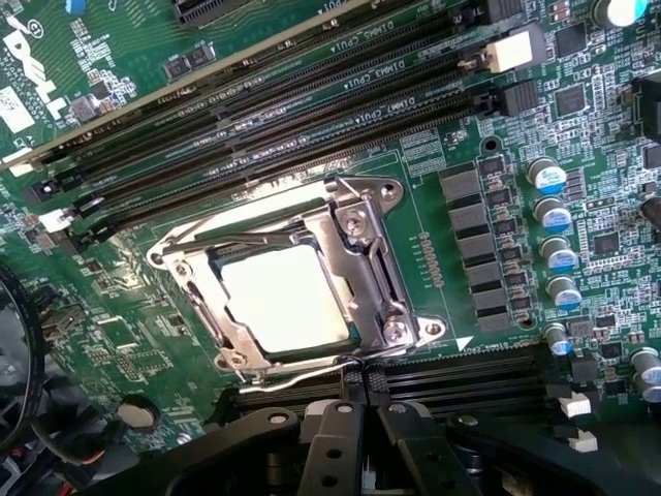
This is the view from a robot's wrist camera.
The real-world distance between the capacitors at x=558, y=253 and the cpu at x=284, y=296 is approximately 90 mm.
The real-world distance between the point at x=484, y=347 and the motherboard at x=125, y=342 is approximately 159 mm.
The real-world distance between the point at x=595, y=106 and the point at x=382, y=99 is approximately 56 mm.
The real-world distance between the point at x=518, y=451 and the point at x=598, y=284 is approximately 73 mm.
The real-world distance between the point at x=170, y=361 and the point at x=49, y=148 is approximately 112 mm.
